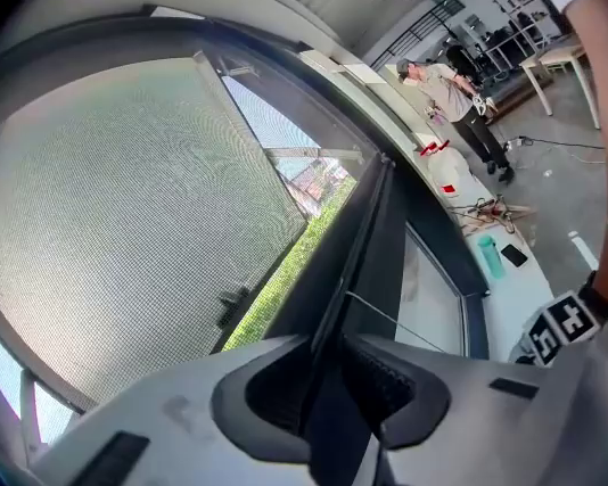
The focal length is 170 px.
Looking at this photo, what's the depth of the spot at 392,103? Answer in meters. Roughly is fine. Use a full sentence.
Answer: The spot at 392,103 is at a depth of 1.98 m.
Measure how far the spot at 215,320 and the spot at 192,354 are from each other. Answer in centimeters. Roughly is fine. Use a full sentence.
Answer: From the spot at 215,320 to the spot at 192,354 it is 10 cm.
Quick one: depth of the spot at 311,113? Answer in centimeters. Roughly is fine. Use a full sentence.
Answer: The spot at 311,113 has a depth from the camera of 41 cm.
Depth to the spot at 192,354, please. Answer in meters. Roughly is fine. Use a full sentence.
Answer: The spot at 192,354 has a depth from the camera of 0.33 m.
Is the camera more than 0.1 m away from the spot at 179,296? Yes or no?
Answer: yes
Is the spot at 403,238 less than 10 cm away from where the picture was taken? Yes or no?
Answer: no
